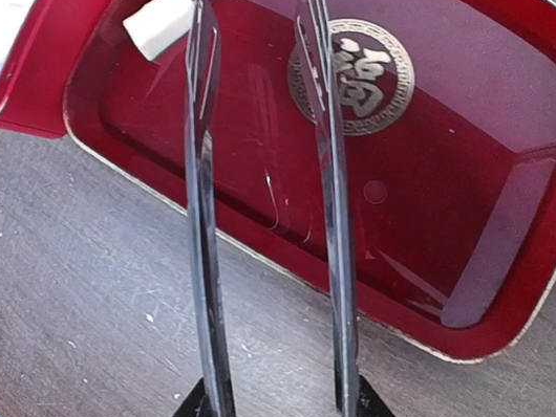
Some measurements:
The cream cube near x=158, y=24 lies at roughly 14 centimetres from the camera.
Of the dark red tray near x=555, y=215 and the surface at x=9, y=184, the more distant from the viewpoint is the surface at x=9, y=184.
Taking depth into account, the dark red tray near x=555, y=215 and the surface at x=264, y=138 are 14 centimetres apart.
